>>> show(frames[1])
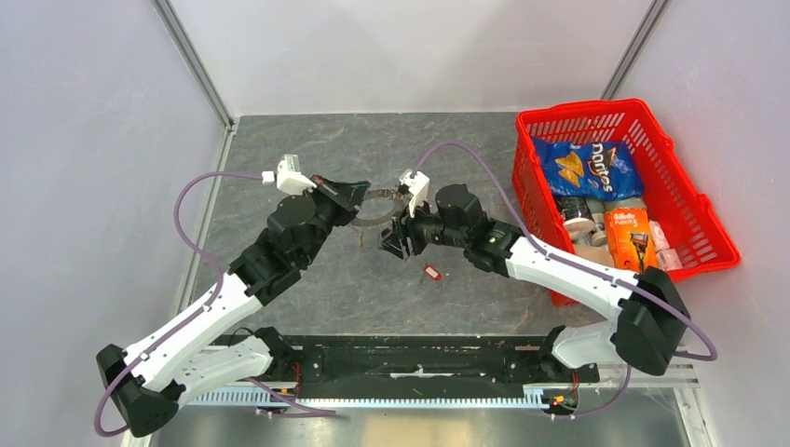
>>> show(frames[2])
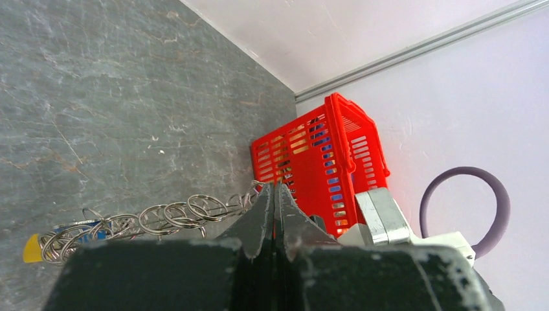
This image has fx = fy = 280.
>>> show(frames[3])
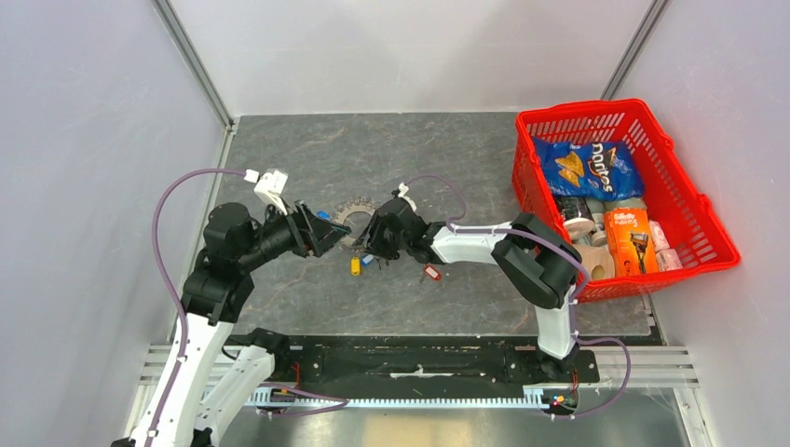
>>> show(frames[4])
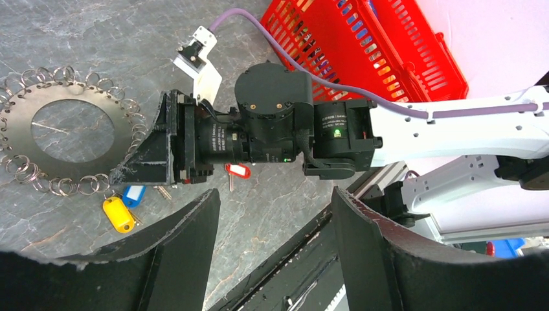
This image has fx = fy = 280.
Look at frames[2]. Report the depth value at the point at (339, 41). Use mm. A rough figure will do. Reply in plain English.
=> Roughly 779 millimeters.
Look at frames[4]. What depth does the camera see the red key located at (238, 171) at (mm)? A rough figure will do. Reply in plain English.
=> 480 millimeters.
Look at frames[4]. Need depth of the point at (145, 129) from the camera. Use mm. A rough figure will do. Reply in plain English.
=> It's about 409 millimeters away.
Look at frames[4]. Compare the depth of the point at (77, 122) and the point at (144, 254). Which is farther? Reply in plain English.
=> The point at (77, 122), by depth.
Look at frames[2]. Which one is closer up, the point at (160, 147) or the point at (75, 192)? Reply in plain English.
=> Looks like the point at (75, 192).
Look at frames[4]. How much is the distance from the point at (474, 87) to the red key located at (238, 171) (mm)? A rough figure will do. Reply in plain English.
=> Straight line: 623 millimeters.
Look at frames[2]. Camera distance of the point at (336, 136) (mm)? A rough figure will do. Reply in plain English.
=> About 518 millimeters.
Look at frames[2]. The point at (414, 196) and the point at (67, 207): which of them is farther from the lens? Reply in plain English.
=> The point at (414, 196) is the farther one.
